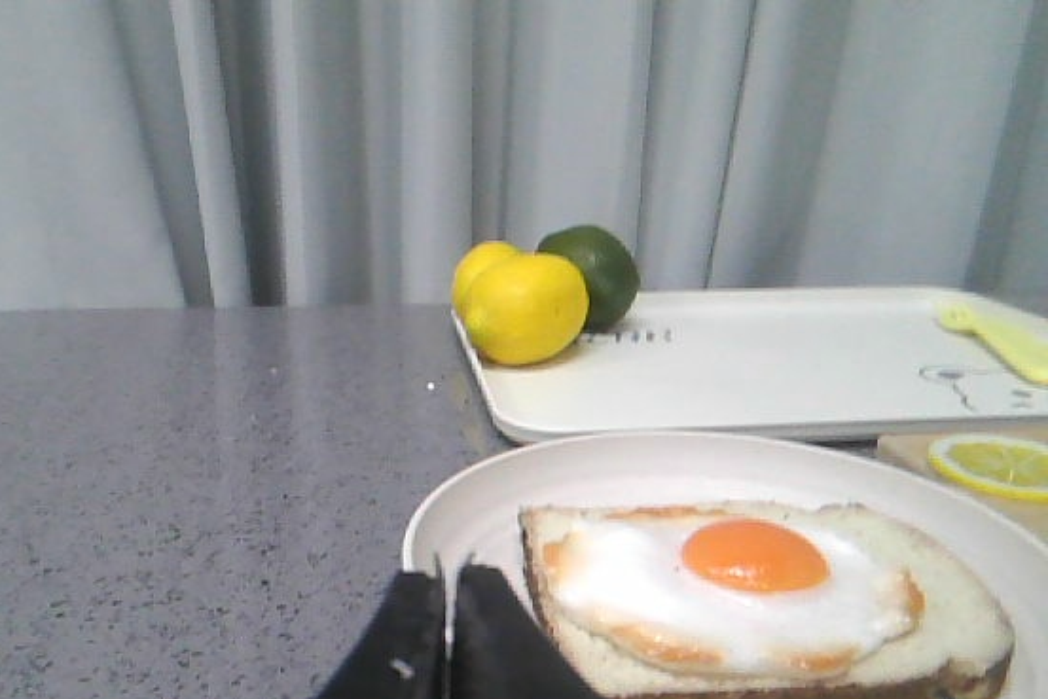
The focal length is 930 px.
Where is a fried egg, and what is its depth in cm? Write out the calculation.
Position in the image: (704, 591)
Edges: (548, 580), (922, 609)
Size in the image = √((922 − 548)² + (609 − 580)²) = 375 px
Physical size ≈ 10.6 cm
Distance from the camera = focal length × physical size ÷ size in the image = 930 × 10.6 ÷ 375 = 26.3 cm
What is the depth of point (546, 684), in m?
0.09
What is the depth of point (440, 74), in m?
0.67
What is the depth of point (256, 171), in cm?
70.3
